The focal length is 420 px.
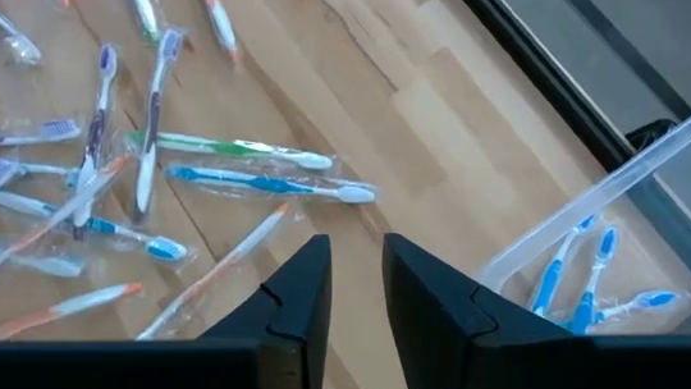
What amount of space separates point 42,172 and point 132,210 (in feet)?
0.280

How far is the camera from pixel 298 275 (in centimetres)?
8.0

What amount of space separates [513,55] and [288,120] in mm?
245

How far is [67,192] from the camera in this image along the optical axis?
13.46 inches

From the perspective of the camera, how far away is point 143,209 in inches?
13.61

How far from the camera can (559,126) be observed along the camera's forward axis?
42.5 centimetres

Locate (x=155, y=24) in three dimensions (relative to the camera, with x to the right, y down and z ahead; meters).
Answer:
(-0.186, -0.166, 0.393)

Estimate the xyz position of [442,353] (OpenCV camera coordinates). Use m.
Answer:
(0.016, 0.026, 0.070)

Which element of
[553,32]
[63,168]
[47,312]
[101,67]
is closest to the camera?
[47,312]

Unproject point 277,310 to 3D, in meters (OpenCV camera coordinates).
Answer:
(-0.011, 0.018, 0.067)

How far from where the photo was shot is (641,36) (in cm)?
157.1

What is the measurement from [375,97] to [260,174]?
5.37 inches

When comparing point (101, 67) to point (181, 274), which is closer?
point (181, 274)

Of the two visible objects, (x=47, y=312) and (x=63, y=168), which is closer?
(x=47, y=312)

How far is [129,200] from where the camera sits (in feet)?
1.146

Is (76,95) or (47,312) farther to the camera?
(76,95)

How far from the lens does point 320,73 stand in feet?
1.336

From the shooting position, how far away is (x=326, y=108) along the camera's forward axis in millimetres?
399

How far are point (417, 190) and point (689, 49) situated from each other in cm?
178.1

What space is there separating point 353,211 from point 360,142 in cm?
6.7

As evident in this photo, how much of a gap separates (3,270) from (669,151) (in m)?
0.489

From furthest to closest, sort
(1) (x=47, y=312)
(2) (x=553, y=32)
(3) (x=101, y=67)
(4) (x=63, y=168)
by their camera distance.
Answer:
(2) (x=553, y=32), (3) (x=101, y=67), (4) (x=63, y=168), (1) (x=47, y=312)

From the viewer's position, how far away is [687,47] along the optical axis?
5.199ft
